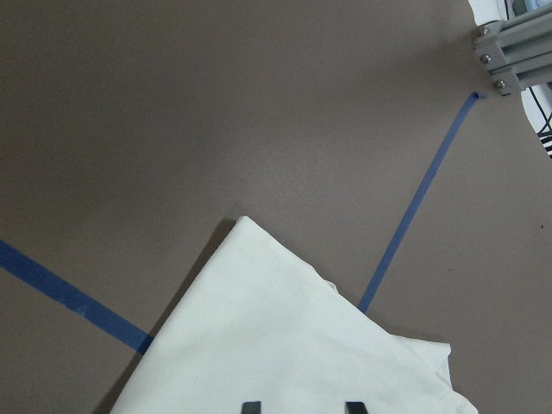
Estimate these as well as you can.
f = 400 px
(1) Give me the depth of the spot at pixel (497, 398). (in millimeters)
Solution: 405mm
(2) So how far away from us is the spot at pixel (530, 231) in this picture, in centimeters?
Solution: 44.8cm
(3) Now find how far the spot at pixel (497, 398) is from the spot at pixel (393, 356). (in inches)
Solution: 6.7in
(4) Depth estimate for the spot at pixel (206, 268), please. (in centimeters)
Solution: 24.0cm
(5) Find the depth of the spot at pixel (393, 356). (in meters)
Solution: 0.324m
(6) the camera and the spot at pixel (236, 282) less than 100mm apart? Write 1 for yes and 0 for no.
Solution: 0
